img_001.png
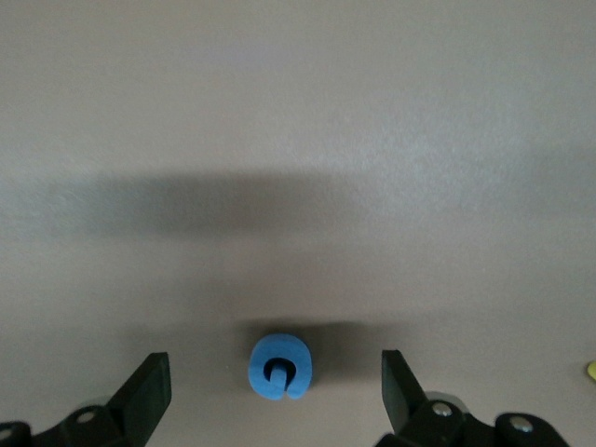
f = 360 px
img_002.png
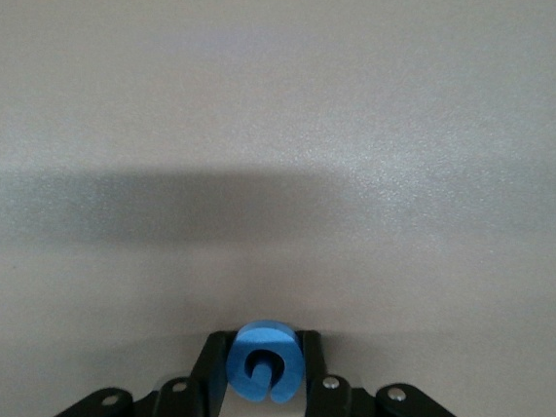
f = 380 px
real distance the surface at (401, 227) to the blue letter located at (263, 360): 3.0 in
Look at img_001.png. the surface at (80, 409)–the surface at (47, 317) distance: 4.1 in
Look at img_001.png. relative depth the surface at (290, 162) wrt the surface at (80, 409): 2.7 in
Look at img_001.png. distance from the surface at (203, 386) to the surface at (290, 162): 4.8 in
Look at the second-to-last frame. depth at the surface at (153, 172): 6.9 in
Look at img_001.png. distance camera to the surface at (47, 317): 7.3 in
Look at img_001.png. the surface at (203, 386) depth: 7.3 in
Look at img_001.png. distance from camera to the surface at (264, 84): 6.7 in
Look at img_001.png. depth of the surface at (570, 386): 7.1 in
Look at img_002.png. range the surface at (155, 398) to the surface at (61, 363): 2.5 in
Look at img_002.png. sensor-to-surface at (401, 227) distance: 5.9 in
